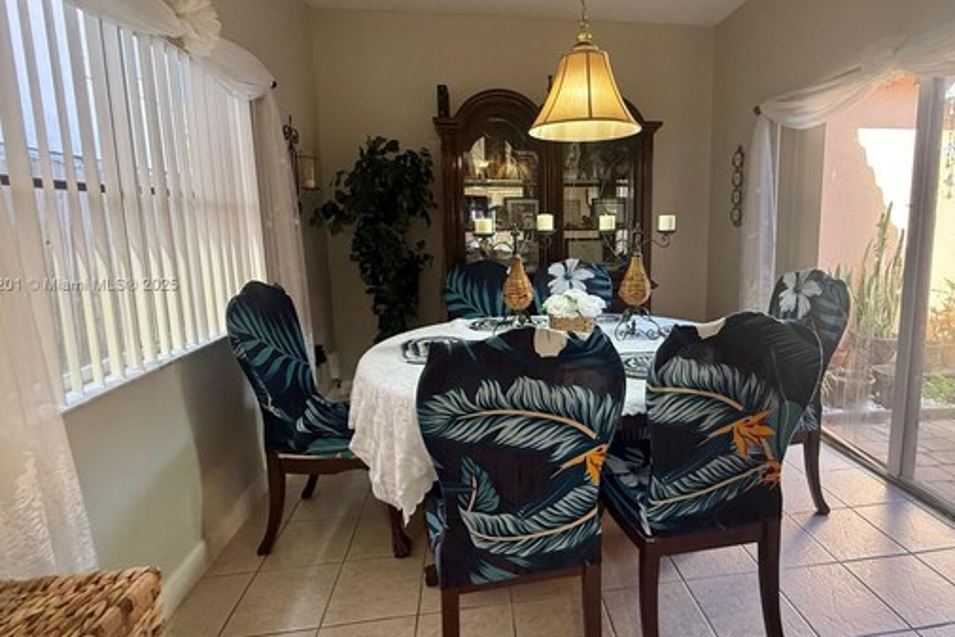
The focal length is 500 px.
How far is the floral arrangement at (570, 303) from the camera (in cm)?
181.6
